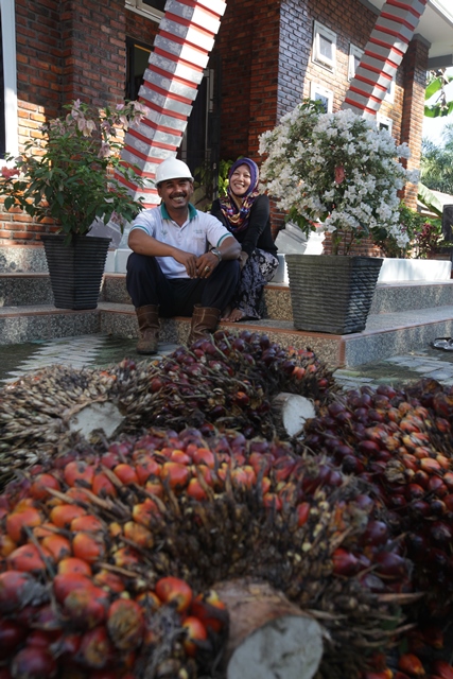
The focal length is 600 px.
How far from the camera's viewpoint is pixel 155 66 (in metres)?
6.75

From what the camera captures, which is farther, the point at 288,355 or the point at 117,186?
the point at 117,186

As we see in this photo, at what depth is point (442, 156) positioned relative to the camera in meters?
46.4

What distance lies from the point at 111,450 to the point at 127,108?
5.59m

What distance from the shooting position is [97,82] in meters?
7.17

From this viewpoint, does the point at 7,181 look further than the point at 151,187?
No

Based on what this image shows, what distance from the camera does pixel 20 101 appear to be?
6648 millimetres

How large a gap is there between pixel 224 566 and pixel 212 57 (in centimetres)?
1025

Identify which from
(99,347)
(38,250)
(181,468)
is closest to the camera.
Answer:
(181,468)

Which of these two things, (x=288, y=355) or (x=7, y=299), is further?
(x=7, y=299)

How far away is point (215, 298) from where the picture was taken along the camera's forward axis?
4539mm

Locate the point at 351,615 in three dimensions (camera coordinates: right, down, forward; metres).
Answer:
(0.16, 0.35, 0.75)

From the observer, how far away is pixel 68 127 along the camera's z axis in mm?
5633

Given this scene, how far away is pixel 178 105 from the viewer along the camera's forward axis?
22.5 ft

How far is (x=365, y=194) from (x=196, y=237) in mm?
1493

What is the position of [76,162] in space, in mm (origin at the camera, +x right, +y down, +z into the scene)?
(-1332, -1573, 5320)

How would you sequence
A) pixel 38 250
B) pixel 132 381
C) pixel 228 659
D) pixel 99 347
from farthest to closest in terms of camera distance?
pixel 38 250 > pixel 99 347 > pixel 132 381 > pixel 228 659

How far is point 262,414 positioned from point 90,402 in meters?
0.44

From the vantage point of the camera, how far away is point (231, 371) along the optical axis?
162cm

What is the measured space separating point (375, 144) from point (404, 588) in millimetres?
3434

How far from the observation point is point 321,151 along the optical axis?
3.94m

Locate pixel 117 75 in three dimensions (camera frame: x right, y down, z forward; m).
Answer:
(-1.35, -3.26, 7.39)

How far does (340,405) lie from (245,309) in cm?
379
